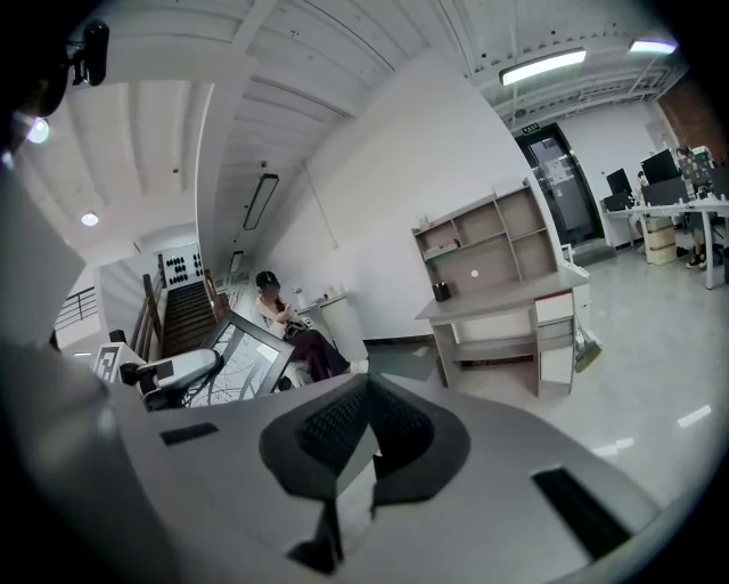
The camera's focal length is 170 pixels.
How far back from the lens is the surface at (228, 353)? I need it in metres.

Roughly 0.170 metres.

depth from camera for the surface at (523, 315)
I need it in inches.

Roughly 39.1 inches.

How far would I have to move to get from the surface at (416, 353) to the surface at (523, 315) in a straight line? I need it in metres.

Roughly 0.942 metres.

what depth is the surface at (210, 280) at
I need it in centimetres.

Roughly 310.4 centimetres.

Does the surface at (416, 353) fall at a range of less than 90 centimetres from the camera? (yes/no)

No.

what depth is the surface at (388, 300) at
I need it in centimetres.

Roughly 174.8 centimetres.

